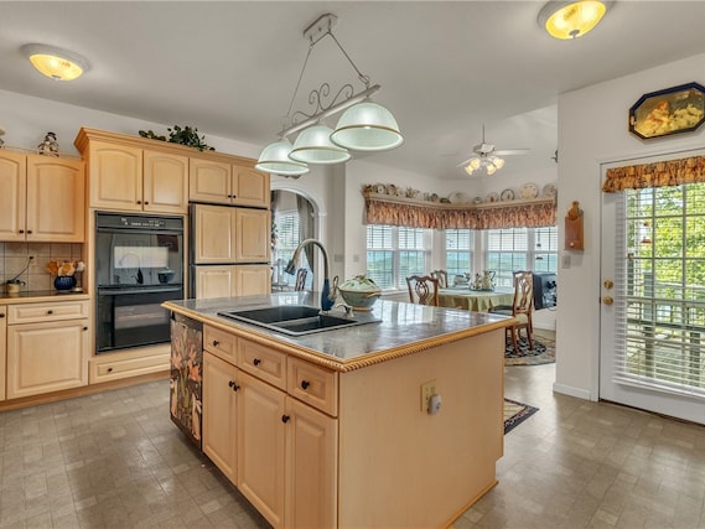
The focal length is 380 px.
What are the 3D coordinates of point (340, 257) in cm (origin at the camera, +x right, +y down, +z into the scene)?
(-18, -11, 573)

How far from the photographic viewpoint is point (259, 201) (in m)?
4.31

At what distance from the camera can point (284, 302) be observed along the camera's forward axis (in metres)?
2.54

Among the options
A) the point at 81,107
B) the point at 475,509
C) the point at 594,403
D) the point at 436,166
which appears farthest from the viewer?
the point at 436,166

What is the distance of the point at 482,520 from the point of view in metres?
1.74

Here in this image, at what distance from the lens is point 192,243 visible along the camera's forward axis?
3.83 m

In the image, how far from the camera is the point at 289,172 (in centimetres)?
261

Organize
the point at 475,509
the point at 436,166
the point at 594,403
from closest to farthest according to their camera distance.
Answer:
the point at 475,509, the point at 594,403, the point at 436,166

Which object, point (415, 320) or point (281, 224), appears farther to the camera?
point (281, 224)

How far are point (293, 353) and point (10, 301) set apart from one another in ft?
9.40

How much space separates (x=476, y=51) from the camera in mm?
2600

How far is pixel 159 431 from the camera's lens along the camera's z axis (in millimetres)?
2682

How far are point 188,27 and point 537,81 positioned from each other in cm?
259

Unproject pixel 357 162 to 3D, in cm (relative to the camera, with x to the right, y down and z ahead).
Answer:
(8, -154, 579)

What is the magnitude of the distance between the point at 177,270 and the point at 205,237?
413 mm

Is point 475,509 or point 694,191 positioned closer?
point 475,509

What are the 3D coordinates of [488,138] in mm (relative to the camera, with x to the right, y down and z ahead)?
(2037, -1884, 5629)

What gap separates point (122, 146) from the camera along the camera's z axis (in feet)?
11.4

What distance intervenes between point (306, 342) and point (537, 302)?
4.35 meters

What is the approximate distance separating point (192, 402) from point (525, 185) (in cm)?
598

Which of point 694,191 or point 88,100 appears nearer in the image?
point 694,191

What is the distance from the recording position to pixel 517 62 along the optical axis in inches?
108

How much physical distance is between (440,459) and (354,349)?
0.71 metres
